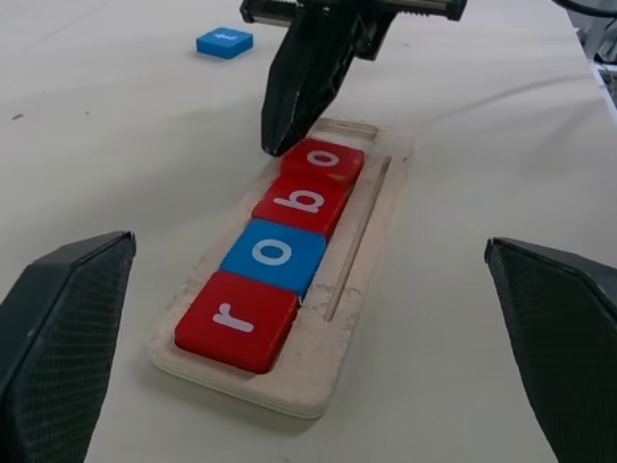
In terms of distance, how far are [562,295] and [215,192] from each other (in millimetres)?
188

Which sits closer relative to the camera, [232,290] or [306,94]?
[232,290]

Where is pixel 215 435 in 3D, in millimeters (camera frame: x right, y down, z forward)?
(-28, 61, 154)

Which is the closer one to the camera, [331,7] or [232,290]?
[232,290]

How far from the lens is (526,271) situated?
0.299 feet

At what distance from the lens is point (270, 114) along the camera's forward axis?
0.237 meters

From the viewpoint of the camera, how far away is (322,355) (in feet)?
0.568

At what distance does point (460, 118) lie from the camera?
12.42 inches

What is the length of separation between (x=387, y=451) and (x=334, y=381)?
0.085 ft

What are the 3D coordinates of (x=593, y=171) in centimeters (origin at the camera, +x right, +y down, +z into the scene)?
(14.8, -3.2, 27.9)

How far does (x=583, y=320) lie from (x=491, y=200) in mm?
187

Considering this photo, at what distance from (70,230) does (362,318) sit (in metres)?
0.130

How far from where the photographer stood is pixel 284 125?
0.774 ft

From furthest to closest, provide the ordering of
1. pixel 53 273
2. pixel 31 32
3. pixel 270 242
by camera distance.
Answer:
1. pixel 31 32
2. pixel 270 242
3. pixel 53 273

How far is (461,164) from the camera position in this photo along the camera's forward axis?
0.908 feet

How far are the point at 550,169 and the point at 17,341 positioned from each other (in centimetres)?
27.4

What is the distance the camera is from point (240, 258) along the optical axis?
197 mm

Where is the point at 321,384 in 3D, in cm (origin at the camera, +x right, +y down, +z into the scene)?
(0.4, 4.8, 16.5)

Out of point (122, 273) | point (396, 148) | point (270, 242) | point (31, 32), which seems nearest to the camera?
point (122, 273)

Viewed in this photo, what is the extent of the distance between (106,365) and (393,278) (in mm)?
143

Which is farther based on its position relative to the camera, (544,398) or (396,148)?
(396,148)

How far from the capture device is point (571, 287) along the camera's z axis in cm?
7.8

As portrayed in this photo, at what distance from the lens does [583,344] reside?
7.6 centimetres
